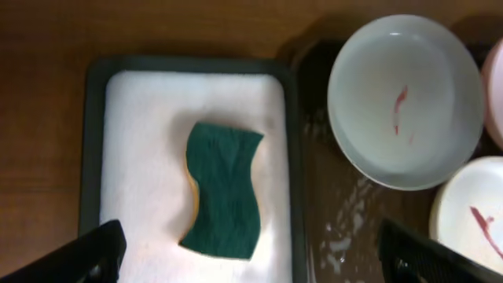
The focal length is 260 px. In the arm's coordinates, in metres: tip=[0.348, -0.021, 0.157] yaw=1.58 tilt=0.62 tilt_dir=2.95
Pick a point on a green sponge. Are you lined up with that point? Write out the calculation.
Green sponge: at (224, 189)
Spot straight below the gripper: (229, 201)
Gap right in the image ≈ -0.005 m
Gap up in the image ≈ 0.011 m
Image right, in the arm's axes = (cos(yaw), sin(yaw)) = (cos(1.58), sin(1.58)) = (-0.009, 1.000)
Image up, in the arm's axes = (-sin(yaw), cos(yaw)) = (-1.000, -0.009)
Move = gap right * image right + gap up * image up = -0.005 * (-0.009, 1.000) + 0.011 * (-1.000, -0.009) = (-0.011, -0.005) m
Goal = tip + move = (0.348, -0.021) + (-0.011, -0.005) = (0.337, -0.026) m
Length of the move = sqrt((-0.011)^2 + (-0.005)^2) = 0.012 m
Lined up (within 0.02 m)? 0.012 < 0.02, so yes
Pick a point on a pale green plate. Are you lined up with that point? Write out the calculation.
Pale green plate: at (405, 98)
Spot straight below the gripper: (229, 201)
Gap right in the image ≈ 0.199 m
Gap up in the image ≈ 0.112 m
Image right, in the arm's axes = (cos(yaw), sin(yaw)) = (cos(1.58), sin(1.58)) = (-0.009, 1.000)
Image up, in the arm's axes = (-sin(yaw), cos(yaw)) = (-1.000, -0.009)
Move = gap right * image right + gap up * image up = 0.199 * (-0.009, 1.000) + 0.112 * (-1.000, -0.009) = (-0.114, 0.198) m
Goal = tip + move = (0.348, -0.021) + (-0.114, 0.198) = (0.234, 0.177) m
Length of the move = sqrt((-0.114)^2 + 0.198^2) = 0.228 m
Lined up (within 0.02 m)? 0.228 >= 0.02, so no
